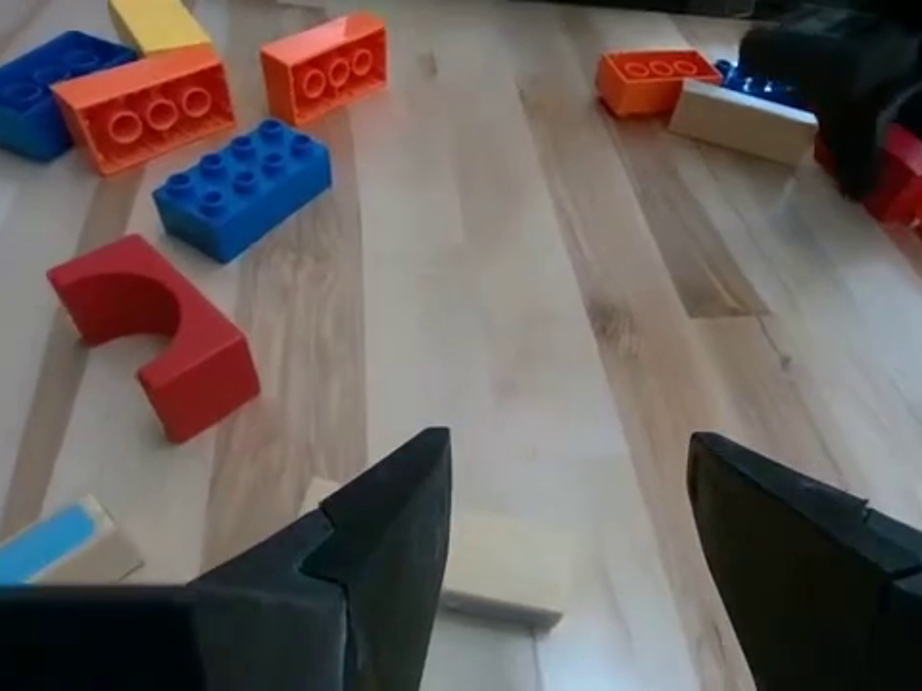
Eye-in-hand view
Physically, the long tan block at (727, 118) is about 3 in in length.
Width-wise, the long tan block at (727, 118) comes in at 1 in.
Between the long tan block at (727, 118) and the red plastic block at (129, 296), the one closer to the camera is the red plastic block.
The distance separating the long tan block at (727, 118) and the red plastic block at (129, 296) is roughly 12 in.
